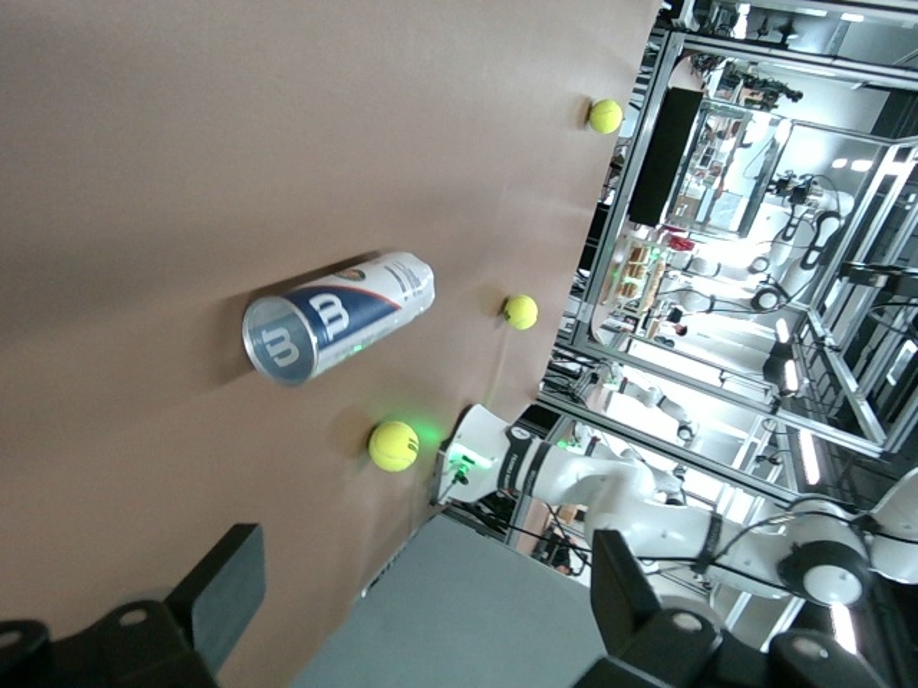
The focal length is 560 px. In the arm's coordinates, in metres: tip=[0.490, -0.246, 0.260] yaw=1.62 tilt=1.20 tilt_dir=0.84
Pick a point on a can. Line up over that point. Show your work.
Can: pixel (301, 333)
Going straight down, the gripper lands: left of the picture
Gap right in the picture ≈ 0.160 m
Gap up in the picture ≈ -0.141 m
Picture right, in the arm's axes = (cos(yaw), sin(yaw)) = (cos(1.62), sin(1.62)) = (-0.049, 0.999)
Picture up, in the arm's axes = (-sin(yaw), cos(yaw)) = (-0.999, -0.049)
Move = gap right × picture right + gap up × picture up = 0.160 × (-0.049, 0.999) + (-0.141) × (-0.999, -0.049) = (0.133, 0.167) m
New position = tip + move = (0.490, -0.246) + (0.133, 0.167) = (0.623, -0.079) m
Distance to move = √(0.133² + 0.167²) = 0.213 m
Lined up already (within 0.02 m)? 0.213 ≥ 0.02, so no
